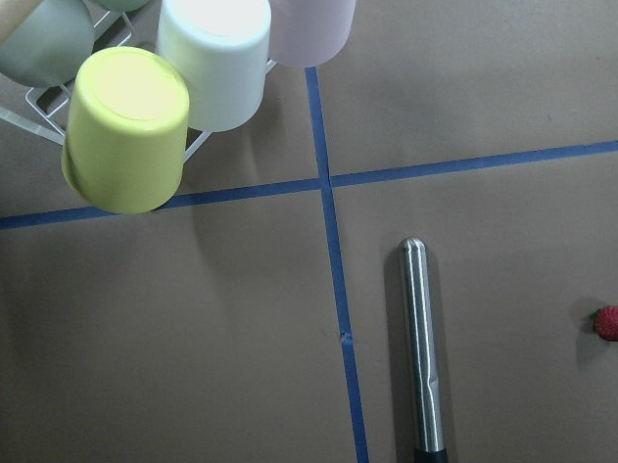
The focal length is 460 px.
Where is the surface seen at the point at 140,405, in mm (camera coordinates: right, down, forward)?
(-140, 145, 378)

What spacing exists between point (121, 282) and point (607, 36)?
47.7 centimetres

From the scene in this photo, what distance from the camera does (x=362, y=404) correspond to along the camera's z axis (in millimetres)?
385

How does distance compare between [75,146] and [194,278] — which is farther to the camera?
[194,278]

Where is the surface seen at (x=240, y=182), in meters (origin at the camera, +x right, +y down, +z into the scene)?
(-0.058, -0.042, 0.388)

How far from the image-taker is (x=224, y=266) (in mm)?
385

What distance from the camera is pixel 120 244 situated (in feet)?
1.254

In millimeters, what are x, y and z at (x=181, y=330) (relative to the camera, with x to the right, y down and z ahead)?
(-107, 83, 381)

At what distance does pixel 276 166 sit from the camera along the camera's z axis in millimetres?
390

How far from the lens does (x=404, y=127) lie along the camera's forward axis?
1.298 ft

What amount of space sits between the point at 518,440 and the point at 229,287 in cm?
28.0

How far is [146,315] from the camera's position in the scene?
0.381m

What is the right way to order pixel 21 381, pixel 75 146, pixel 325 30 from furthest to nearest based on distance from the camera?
pixel 21 381 → pixel 325 30 → pixel 75 146

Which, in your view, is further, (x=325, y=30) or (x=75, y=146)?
(x=325, y=30)

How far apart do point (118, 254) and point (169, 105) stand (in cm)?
18.3

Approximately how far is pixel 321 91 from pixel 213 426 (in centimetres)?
29.8

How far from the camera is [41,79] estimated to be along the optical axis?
1.028 ft

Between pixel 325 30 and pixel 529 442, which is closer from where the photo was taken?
pixel 325 30

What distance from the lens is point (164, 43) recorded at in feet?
0.833

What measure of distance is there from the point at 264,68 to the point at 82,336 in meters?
0.265

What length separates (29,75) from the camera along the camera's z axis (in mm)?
305

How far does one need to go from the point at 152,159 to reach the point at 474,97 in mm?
284

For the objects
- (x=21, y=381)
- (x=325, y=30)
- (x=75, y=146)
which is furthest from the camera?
(x=21, y=381)
